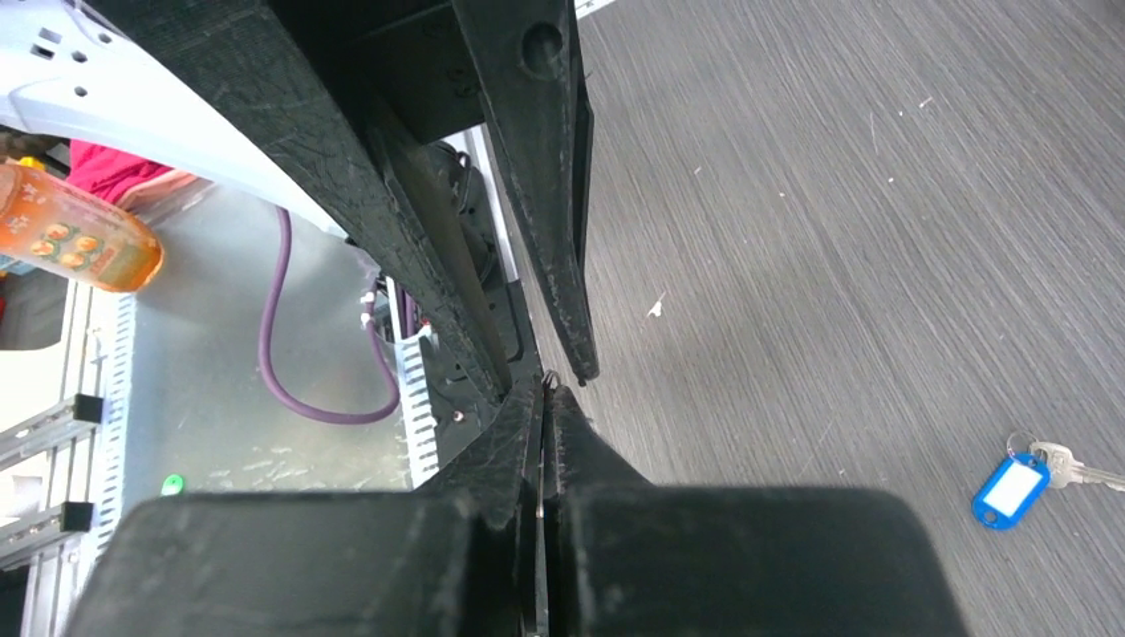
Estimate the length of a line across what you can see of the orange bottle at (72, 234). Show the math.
Real size: about 8.7 cm
Opposite edges: (58, 273), (88, 195)
Size in the image = sqrt((88 - 58)^2 + (273 - 195)^2) = 84 px
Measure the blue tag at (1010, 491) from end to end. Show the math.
Real size: about 4.8 cm
Opposite edges: (984, 525), (1037, 458)
Size in the image = sqrt((1037 - 984)^2 + (525 - 458)^2) = 85 px
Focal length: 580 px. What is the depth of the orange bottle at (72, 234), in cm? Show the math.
Distance from the camera = focal length * real size / size in the image = 580 * 8.7 / 84 = 60.1 cm
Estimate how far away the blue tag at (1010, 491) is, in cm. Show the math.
Distance from the camera = focal length * real size / size in the image = 580 * 4.8 / 85 = 32.8 cm
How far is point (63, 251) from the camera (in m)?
0.575
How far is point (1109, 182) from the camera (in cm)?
35.6
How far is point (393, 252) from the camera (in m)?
0.120
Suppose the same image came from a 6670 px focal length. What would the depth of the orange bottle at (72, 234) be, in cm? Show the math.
Distance from the camera = focal length * real size / size in the image = 6670 * 8.7 / 84 = 690.8 cm
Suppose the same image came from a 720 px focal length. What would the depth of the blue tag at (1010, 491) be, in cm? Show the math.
Distance from the camera = focal length * real size / size in the image = 720 * 4.8 / 85 = 40.7 cm
